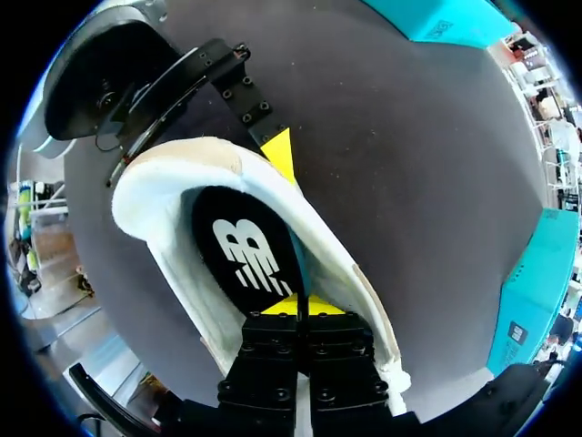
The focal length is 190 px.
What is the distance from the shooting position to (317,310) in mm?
89

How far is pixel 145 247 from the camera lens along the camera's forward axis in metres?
0.161

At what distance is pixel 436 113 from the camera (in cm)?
14.8

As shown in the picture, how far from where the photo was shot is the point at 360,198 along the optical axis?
0.160 metres

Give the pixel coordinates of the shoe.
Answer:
(183, 182)

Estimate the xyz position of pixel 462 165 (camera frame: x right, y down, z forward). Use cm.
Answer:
(18.3, -6.8, 15.7)

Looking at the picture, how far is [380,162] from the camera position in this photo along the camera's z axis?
156 mm

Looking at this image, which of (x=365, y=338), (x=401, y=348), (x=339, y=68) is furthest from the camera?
(x=401, y=348)

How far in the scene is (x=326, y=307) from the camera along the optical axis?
9.2 cm

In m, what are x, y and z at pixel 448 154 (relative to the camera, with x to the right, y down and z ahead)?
(0.159, -0.076, 0.155)

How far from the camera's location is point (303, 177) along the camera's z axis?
15.6cm

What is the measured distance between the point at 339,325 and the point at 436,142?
0.197 m

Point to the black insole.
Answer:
(241,247)

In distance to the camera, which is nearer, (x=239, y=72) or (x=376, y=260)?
(x=239, y=72)

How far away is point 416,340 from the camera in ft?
0.607

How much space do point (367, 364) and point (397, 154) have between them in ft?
0.548

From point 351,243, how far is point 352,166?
0.068m

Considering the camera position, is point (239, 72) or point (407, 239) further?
point (407, 239)

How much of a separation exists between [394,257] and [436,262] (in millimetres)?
60
